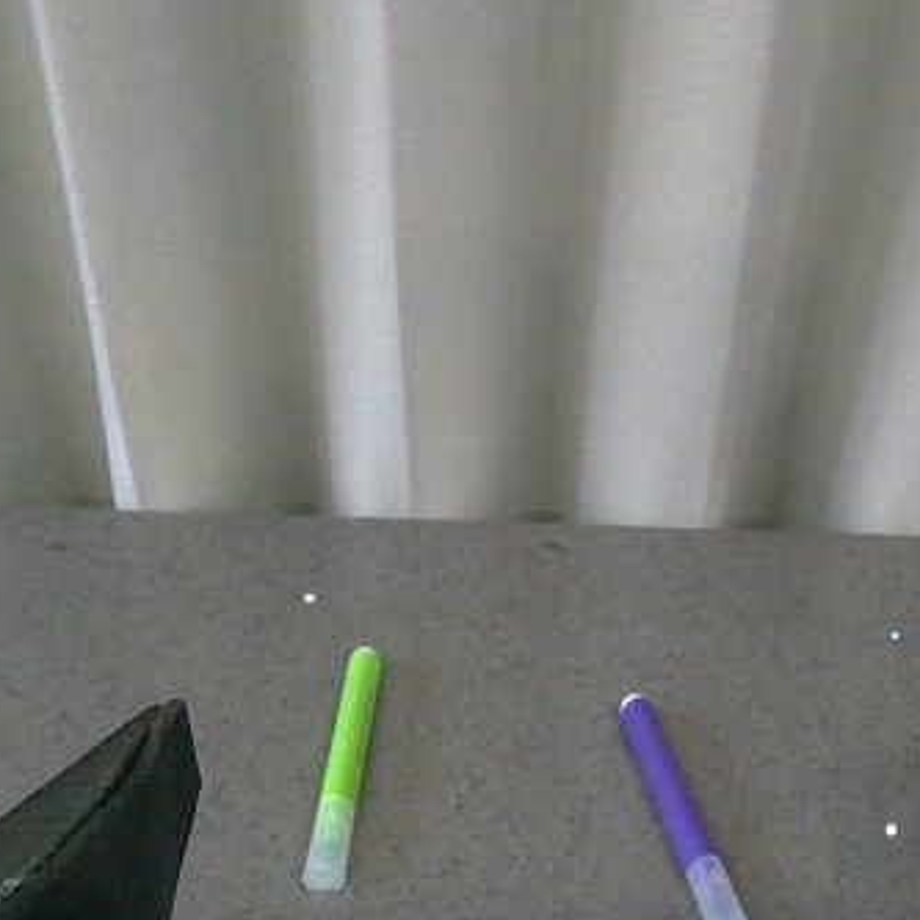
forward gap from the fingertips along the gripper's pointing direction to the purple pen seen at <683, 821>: 255 millimeters
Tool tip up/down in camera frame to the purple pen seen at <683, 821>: down
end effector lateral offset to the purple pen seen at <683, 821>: right by 56 millimeters
